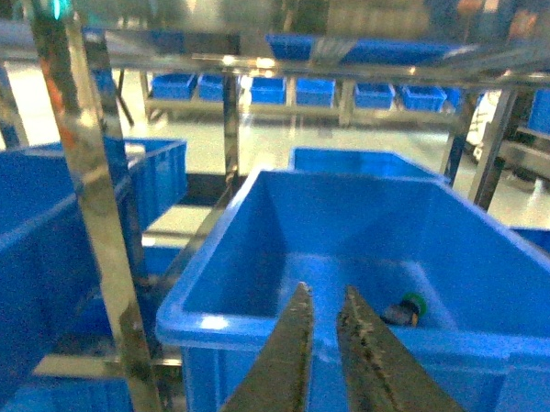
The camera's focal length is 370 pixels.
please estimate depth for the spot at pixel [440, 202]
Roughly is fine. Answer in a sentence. The distance from the camera to the spot at pixel [440, 202] is 0.64 meters.
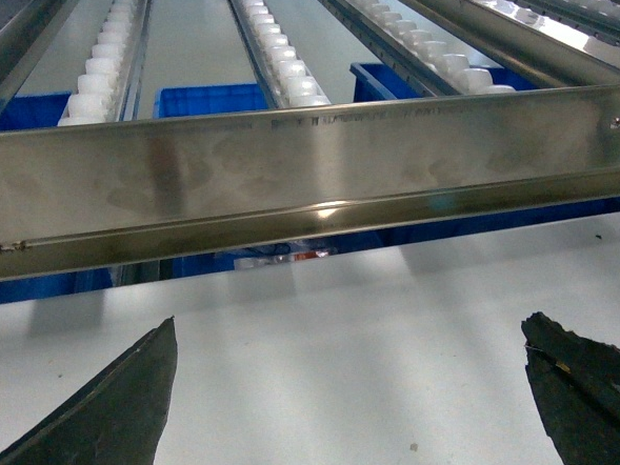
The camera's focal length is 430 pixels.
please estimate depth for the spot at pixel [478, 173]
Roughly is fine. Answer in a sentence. The distance from the camera to the spot at pixel [478, 173] is 0.29 meters.
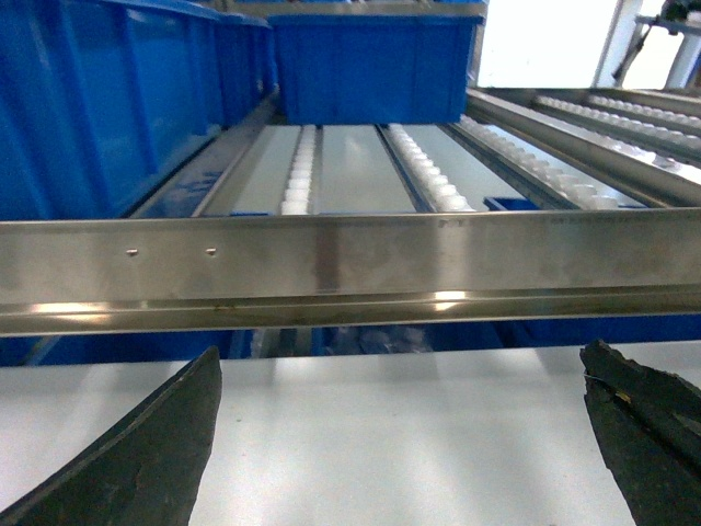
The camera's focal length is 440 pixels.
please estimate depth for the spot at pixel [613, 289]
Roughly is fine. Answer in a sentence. The distance from the camera to the spot at pixel [613, 289] is 0.37 meters.
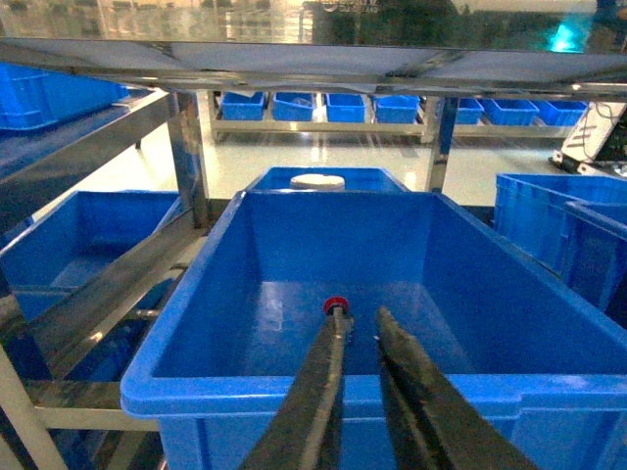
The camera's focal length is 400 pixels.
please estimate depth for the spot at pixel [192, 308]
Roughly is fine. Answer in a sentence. The distance from the camera to the spot at pixel [192, 308] is 0.33 meters.
